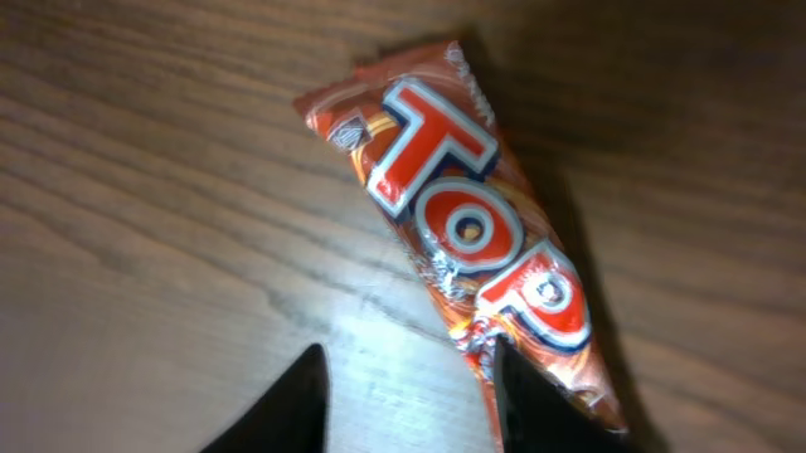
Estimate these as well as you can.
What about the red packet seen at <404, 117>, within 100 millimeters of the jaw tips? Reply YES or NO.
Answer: YES
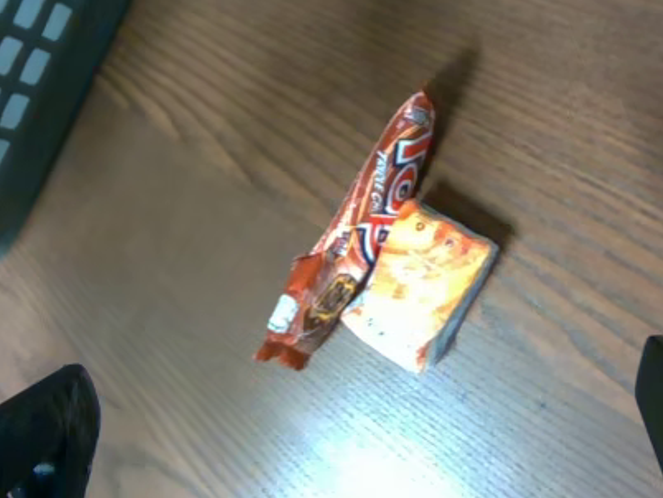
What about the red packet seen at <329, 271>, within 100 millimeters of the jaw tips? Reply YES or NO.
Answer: NO
